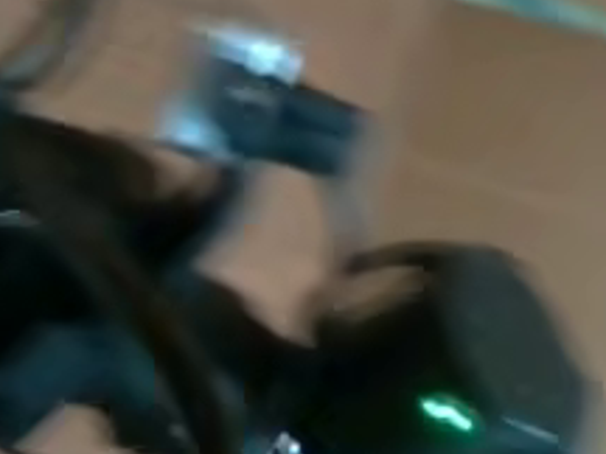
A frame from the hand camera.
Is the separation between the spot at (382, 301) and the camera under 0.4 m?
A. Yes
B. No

A

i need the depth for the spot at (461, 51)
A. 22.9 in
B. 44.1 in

B

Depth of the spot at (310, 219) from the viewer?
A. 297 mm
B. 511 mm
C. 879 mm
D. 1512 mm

C

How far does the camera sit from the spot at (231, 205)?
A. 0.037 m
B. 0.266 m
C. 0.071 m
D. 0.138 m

B

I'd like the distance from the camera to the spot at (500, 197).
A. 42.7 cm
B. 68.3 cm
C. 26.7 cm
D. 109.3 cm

D

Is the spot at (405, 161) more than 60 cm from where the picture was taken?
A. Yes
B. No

A

